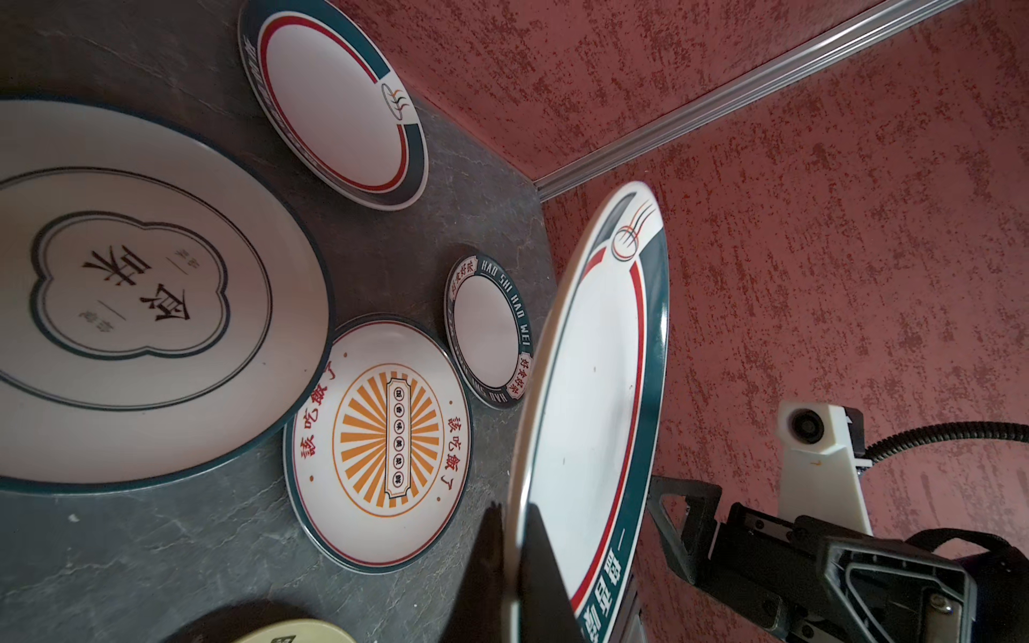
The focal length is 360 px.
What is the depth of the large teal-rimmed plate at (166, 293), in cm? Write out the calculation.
Actual size ≈ 17.8 cm
Opposite edges: (166, 126), (166, 481)
Size in the image = 481 - 126 = 355 px
Depth = focal length * actual size / size in the image = 360 * 17.8 / 355 = 18.1 cm
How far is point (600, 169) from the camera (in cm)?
73.1
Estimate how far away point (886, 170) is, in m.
0.529
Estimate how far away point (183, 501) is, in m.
0.188
